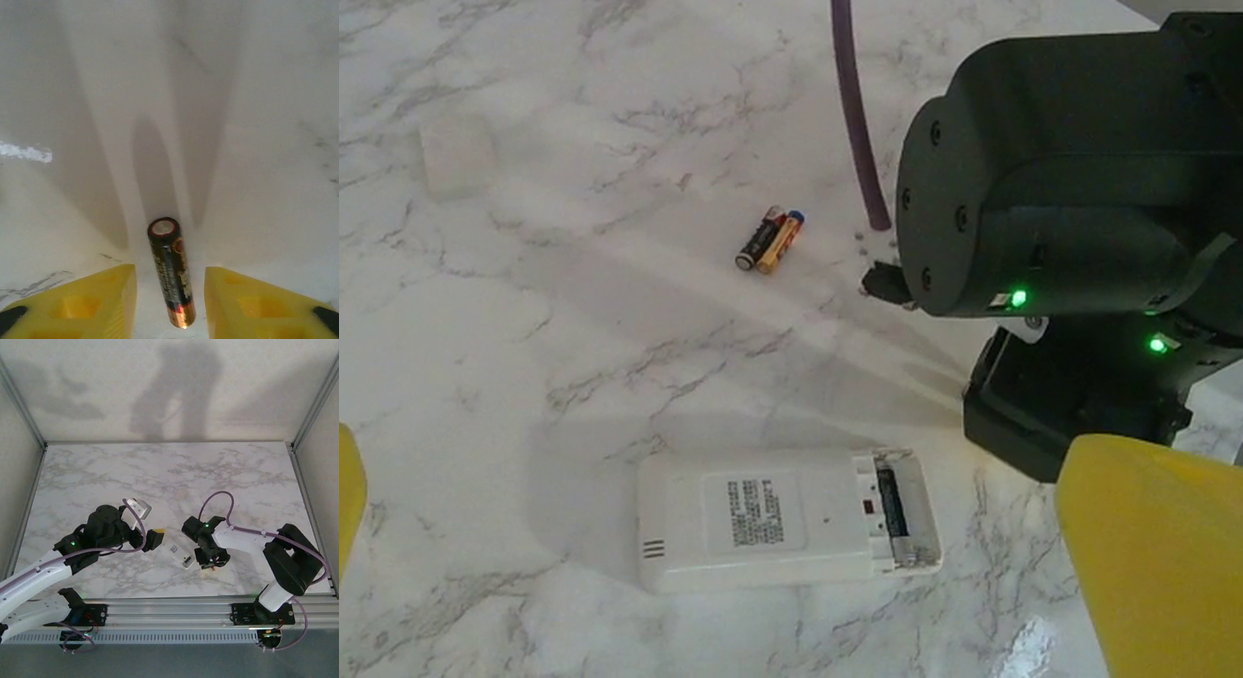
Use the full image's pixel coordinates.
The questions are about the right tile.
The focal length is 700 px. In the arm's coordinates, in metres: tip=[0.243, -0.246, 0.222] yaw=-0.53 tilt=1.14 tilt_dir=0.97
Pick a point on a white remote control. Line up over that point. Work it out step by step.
White remote control: pixel (778, 511)
Going straight down, the gripper lands at: (630, 641)
Offset right in the image ≈ 0.056 m
Offset up in the image ≈ 0.047 m
Image right, in the arm's axes = (cos(yaw), sin(yaw)) = (cos(-0.53), sin(-0.53)) = (0.863, -0.506)
Image up, in the arm's axes = (-sin(yaw), cos(yaw)) = (0.506, 0.863)
Move = offset right · image right + offset up · image up = 0.056 · (0.863, -0.506) + 0.047 · (0.506, 0.863) = (0.072, 0.012) m
Target = tip + move = (0.243, -0.246) + (0.072, 0.012) = (0.315, -0.234) m
Distance to move = √(0.072² + 0.012²) = 0.073 m
Lined up before moving (within 0.02 m)? 0.073 ≥ 0.02, so no
